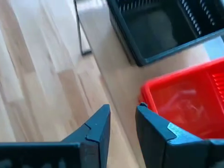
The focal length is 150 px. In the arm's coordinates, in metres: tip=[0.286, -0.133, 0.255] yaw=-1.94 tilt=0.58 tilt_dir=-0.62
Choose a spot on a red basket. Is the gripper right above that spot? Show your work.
Red basket: pixel (204, 97)
Where the gripper would land: (96, 113)
Gap right in the picture ~ 0.164 m
Gap up in the picture ~ 0.024 m
Picture right, in the arm's axes = (cos(yaw), sin(yaw)) = (cos(-1.94), sin(-1.94)) = (-0.361, -0.933)
Picture up, in the arm's axes = (-sin(yaw), cos(yaw)) = (0.933, -0.361)
Move = gap right * picture right + gap up * picture up = 0.164 * (-0.361, -0.933) + 0.024 * (0.933, -0.361) = (-0.037, -0.162) m
Target = tip + move = (0.286, -0.133) + (-0.037, -0.162) = (0.249, -0.295) m
Length of the move = sqrt((-0.037)**2 + (-0.162)**2) = 0.166 m
Lined up (within 0.02 m)? 0.166 >= 0.02, so no
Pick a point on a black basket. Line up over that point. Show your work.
Black basket: pixel (168, 28)
Where the gripper would land: (96, 113)
Gap right in the picture ~ 0.110 m
Gap up in the picture ~ 0.145 m
Picture right, in the arm's axes = (cos(yaw), sin(yaw)) = (cos(-1.94), sin(-1.94)) = (-0.361, -0.933)
Picture up, in the arm's axes = (-sin(yaw), cos(yaw)) = (0.933, -0.361)
Move = gap right * picture right + gap up * picture up = 0.110 * (-0.361, -0.933) + 0.145 * (0.933, -0.361) = (0.096, -0.155) m
Target = tip + move = (0.286, -0.133) + (0.096, -0.155) = (0.382, -0.288) m
Length of the move = sqrt(0.096**2 + (-0.155)**2) = 0.182 m
Already lined up (within 0.02 m)? 0.182 >= 0.02, so no
